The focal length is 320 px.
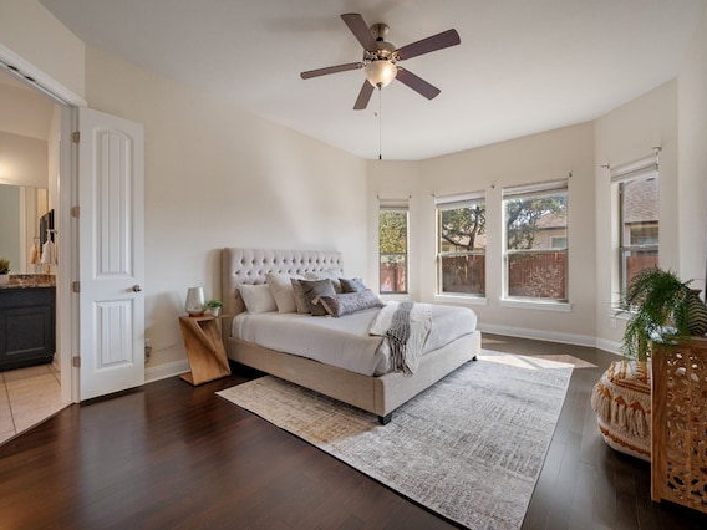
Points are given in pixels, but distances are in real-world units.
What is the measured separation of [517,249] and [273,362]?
4037 millimetres

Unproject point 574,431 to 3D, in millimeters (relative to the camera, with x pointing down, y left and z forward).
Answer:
(1163, -1547, 2267)

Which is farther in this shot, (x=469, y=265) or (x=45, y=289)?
(x=469, y=265)

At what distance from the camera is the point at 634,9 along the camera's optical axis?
237cm

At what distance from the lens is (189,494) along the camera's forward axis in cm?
165

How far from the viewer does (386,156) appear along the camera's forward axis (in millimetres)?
5746

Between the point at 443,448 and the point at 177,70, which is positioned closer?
the point at 443,448

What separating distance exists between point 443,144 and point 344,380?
13.7 feet

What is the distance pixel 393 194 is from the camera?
6.01 meters

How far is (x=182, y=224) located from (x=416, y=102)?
2950 millimetres

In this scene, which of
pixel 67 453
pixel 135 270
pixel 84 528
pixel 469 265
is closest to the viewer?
pixel 84 528

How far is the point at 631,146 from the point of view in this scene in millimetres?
3802

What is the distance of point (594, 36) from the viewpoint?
2652mm

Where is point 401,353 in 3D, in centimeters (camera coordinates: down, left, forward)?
(67, -36, 245)

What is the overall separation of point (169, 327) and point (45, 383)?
47.5 inches

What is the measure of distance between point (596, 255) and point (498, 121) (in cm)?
224

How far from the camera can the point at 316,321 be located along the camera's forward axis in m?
2.96

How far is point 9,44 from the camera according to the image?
2.11 meters

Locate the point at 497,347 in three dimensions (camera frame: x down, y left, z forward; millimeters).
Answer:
(1113, -1934, 4355)

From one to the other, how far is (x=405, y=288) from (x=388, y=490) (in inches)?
178

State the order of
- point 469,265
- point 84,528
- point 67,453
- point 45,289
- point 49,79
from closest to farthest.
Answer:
point 84,528 → point 67,453 → point 49,79 → point 45,289 → point 469,265

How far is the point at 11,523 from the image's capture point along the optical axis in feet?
4.80

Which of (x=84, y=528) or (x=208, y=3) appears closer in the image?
(x=84, y=528)
